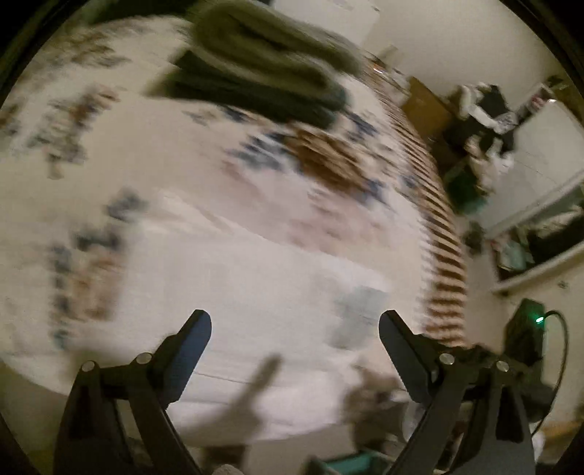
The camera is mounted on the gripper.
Q: At which pixel can you see the bed, and how far away, in cm? It may not be in the frame, in which case answer "skip".
A: [153, 146], 27 cm
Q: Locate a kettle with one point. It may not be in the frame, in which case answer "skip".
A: skip
Q: Less than 40 cm from the camera: is that where the white pants at [256, 292] is? Reply YES or NO. It may not be in the frame, in which case answer "skip".
A: YES
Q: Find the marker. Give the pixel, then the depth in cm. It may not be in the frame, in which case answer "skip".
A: skip
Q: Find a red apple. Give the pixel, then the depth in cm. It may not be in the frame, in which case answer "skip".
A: skip
